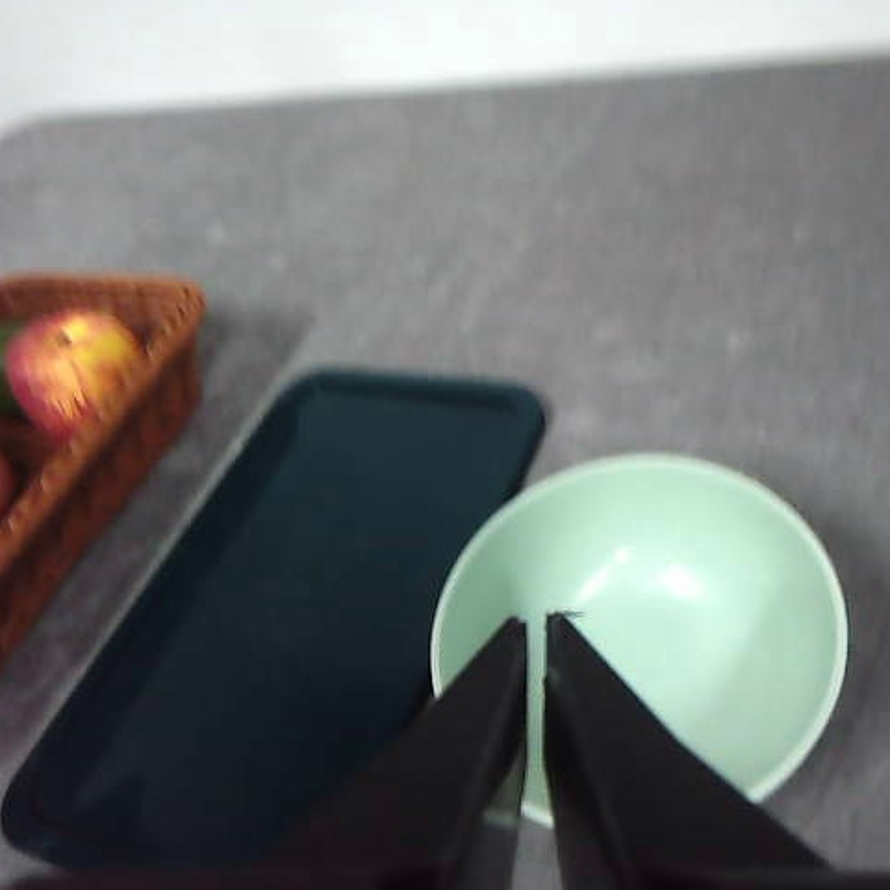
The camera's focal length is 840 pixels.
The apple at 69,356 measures sixty-seven millimetres across.
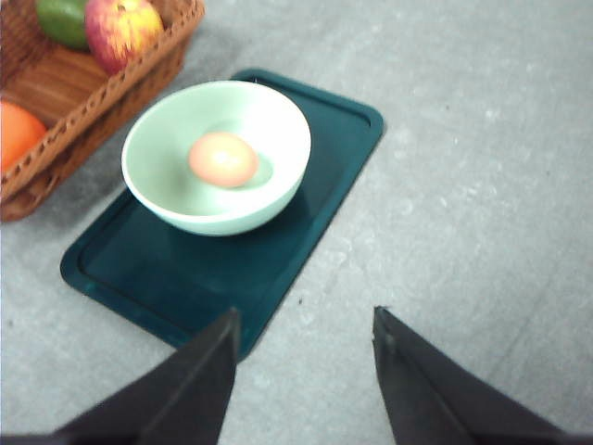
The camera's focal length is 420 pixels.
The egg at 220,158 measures fifty-three millimetres across.
